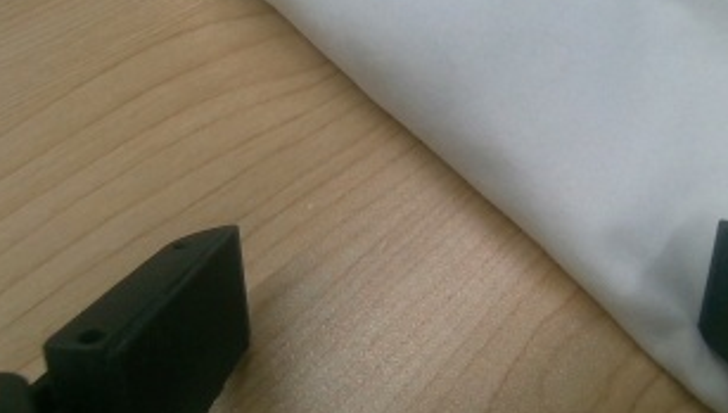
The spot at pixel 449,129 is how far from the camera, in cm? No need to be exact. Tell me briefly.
Approximately 10 cm.
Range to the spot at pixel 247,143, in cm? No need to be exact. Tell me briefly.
13 cm or so.
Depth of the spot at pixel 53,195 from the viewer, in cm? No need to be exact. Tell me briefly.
Around 12 cm.
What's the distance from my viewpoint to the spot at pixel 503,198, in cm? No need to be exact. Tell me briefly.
Roughly 10 cm.
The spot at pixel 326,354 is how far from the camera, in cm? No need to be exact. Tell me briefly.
Looks like 10 cm.
